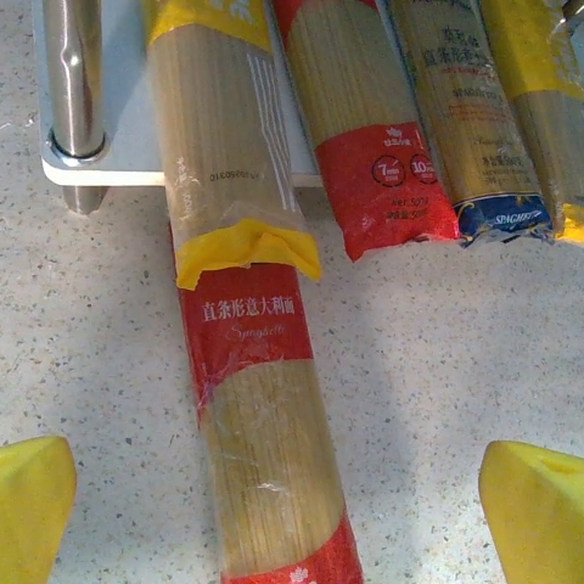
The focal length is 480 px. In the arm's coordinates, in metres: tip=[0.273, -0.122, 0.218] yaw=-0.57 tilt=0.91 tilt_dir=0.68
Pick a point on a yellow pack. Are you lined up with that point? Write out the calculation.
Yellow pack: at (214, 111)
Going straight down, the gripper lands at: (147, 471)
Offset right in the image ≈ 0.006 m
Offset up in the image ≈ 0.180 m
Image right, in the arm's axes = (cos(yaw), sin(yaw)) = (cos(-0.57), sin(-0.57)) = (0.842, -0.540)
Image up, in the arm's axes = (-sin(yaw), cos(yaw)) = (0.540, 0.842)
Move = offset right · image right + offset up · image up = 0.006 · (0.842, -0.540) + 0.180 · (0.540, 0.842) = (0.102, 0.148) m
Goal = tip + move = (0.273, -0.122) + (0.102, 0.148) = (0.375, 0.026) m
Distance to move = √(0.102² + 0.148²) = 0.180 m
Lined up (within 0.02 m)? 0.180 ≥ 0.02, so no
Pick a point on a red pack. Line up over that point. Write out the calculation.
Red pack: at (366, 134)
Going straight down, the gripper lands at: (147, 471)
Offset right in the image ≈ 0.099 m
Offset up in the image ≈ 0.189 m
Image right, in the arm's axes = (cos(yaw), sin(yaw)) = (cos(-0.57), sin(-0.57)) = (0.842, -0.540)
Image up, in the arm's axes = (-sin(yaw), cos(yaw)) = (0.540, 0.842)
Move = offset right · image right + offset up · image up = 0.099 · (0.842, -0.540) + 0.189 · (0.540, 0.842) = (0.185, 0.106) m
Goal = tip + move = (0.273, -0.122) + (0.185, 0.106) = (0.458, -0.016) m
Distance to move = √(0.185² + 0.106²) = 0.213 m
Lined up to begin with (within 0.02 m)? 0.213 ≥ 0.02, so no
